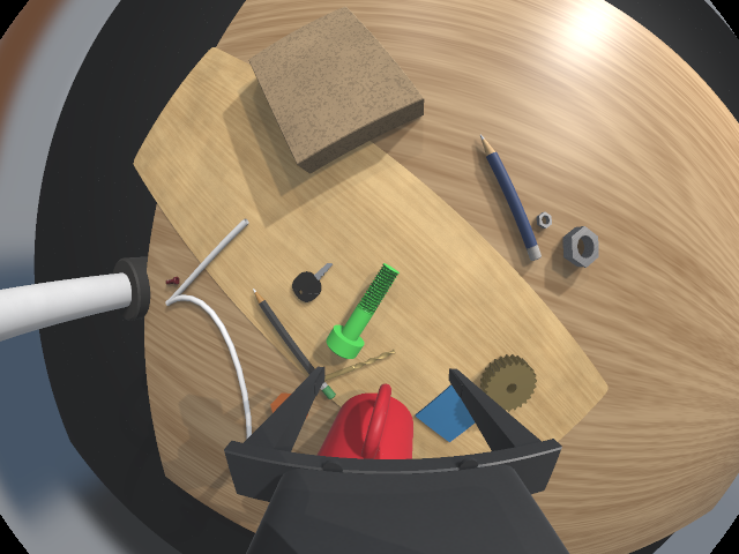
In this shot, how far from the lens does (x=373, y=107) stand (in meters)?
0.192

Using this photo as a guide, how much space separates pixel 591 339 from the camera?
8.17 inches

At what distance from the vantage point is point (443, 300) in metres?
0.229

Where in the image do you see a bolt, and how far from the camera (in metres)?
(349, 336), 0.221 metres

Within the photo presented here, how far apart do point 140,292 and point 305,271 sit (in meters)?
0.246

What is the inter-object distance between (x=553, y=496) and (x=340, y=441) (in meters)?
0.331

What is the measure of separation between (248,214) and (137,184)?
4.795 ft

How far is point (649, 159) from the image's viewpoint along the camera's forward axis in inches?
6.82

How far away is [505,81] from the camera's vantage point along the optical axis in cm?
19.8

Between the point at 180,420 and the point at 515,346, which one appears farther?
the point at 180,420

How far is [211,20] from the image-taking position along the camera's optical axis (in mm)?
902

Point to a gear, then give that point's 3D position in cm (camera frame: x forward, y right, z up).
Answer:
[506, 375], at (20.5, 11.8, -8.5)

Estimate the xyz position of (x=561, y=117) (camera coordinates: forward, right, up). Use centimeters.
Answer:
(19.2, 19.2, 16.0)

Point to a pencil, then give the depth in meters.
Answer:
[291,343], 0.247 meters

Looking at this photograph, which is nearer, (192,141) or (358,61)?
(358,61)

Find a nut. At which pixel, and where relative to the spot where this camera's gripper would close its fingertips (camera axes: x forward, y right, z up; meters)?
(547, 219), offset (0.060, 0.149, 0.105)

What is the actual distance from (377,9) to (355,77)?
141mm

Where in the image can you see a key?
(308, 284)

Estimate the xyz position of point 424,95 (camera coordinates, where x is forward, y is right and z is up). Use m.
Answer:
(0.214, 0.052, 0.171)

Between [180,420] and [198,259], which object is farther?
[180,420]

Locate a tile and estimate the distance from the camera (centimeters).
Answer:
(446, 414), 23.5 centimeters

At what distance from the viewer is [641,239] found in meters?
0.187

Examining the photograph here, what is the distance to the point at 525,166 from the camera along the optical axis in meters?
0.206
